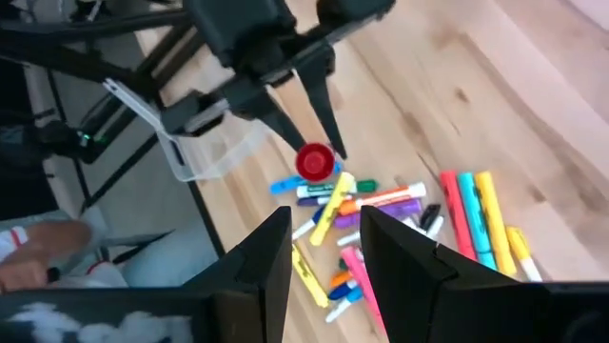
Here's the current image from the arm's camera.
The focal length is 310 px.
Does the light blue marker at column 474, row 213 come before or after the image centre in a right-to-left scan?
before
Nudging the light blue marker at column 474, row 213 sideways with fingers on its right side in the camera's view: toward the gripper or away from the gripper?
toward the gripper
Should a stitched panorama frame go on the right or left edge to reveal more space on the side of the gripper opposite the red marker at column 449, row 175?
left
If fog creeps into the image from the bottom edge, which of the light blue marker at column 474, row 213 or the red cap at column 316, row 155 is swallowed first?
the light blue marker
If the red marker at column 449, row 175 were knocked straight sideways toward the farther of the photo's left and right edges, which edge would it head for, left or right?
left
